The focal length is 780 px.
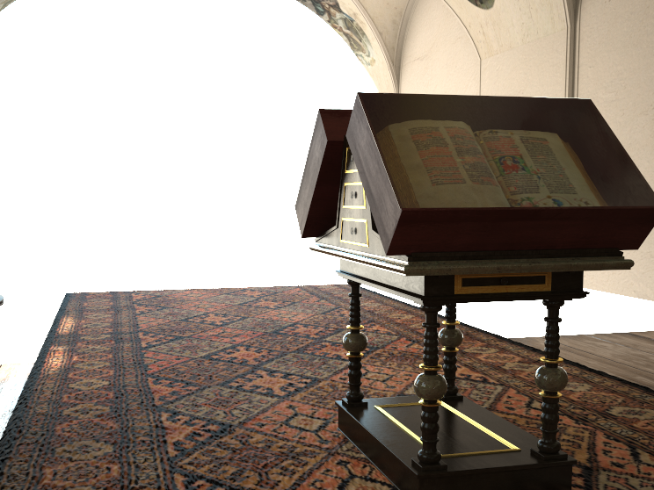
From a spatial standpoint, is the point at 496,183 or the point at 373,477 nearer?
the point at 496,183

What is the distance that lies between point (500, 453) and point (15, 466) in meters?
2.57

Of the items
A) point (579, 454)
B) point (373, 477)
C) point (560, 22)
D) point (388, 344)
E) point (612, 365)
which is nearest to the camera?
point (373, 477)

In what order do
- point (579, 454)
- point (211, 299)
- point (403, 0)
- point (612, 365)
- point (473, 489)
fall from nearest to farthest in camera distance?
point (473, 489), point (579, 454), point (612, 365), point (211, 299), point (403, 0)

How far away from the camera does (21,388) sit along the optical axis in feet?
19.5

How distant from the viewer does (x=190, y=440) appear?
4603mm

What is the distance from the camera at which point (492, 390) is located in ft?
19.3

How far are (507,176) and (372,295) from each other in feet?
26.6

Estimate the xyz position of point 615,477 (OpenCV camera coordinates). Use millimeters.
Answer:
(1496, 1207, 4060)

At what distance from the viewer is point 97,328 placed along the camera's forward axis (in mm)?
8560

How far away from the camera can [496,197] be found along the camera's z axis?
3369mm

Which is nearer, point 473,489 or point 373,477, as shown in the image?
point 473,489

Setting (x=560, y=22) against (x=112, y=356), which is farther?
(x=560, y=22)

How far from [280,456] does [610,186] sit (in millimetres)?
2243

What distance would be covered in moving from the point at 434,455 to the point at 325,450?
97 cm

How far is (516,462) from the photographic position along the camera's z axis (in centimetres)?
376

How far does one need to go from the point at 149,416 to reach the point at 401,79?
16400 millimetres

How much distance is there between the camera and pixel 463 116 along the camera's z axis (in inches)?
147

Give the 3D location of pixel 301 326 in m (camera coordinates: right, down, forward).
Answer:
(-0.28, 0.92, 8.78)

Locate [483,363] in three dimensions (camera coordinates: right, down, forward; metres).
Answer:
(1.35, 1.04, 6.80)

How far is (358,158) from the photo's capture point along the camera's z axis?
3.72 meters

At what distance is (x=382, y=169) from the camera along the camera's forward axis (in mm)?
3396

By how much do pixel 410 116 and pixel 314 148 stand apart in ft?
3.13
